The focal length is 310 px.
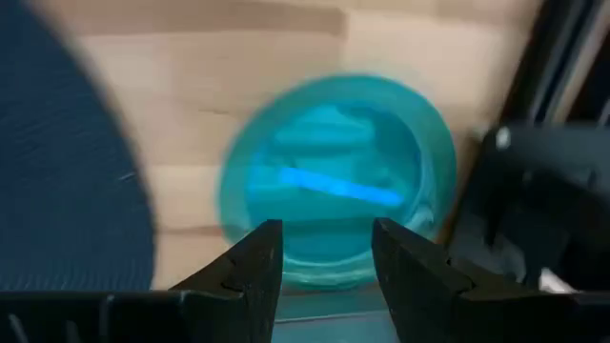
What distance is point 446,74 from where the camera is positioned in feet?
0.60

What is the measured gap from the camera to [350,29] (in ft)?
0.55

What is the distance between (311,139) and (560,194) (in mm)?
152

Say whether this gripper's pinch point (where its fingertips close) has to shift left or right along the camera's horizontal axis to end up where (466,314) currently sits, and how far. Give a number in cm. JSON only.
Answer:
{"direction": "right", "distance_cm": 2.0}

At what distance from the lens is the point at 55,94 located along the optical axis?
155mm

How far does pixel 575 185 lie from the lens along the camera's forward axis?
182 millimetres

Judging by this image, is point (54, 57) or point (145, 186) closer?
point (54, 57)

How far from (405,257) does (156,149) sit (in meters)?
0.15

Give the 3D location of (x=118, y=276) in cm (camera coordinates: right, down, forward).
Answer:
(-12.2, 6.9, 20.2)

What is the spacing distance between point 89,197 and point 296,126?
129 millimetres

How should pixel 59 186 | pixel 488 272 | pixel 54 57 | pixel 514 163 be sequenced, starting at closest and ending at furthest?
pixel 488 272, pixel 54 57, pixel 59 186, pixel 514 163

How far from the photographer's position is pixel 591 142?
198 millimetres

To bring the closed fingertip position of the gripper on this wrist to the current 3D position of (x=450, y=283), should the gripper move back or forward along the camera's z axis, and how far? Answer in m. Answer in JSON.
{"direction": "back", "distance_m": 0.047}

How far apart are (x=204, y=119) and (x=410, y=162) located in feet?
0.43

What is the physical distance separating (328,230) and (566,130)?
166mm

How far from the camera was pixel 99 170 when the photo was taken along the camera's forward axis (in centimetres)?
17.4

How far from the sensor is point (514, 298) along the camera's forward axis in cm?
4.8

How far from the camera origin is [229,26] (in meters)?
0.16

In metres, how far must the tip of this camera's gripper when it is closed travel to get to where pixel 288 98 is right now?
0.09

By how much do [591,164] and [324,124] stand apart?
0.597 ft

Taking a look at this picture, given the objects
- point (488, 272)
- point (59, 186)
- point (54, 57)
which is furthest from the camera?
point (59, 186)

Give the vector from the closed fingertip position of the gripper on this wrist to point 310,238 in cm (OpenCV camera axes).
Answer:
(-0.5, 2.7, 10.7)

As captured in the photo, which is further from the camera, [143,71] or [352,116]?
[352,116]

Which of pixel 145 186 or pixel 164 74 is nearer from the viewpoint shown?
pixel 164 74

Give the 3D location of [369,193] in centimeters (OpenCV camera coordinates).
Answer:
(4.5, 1.4, 21.0)

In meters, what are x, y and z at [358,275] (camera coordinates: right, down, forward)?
(0.043, 0.079, 0.236)

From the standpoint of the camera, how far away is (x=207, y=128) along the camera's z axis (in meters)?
0.18
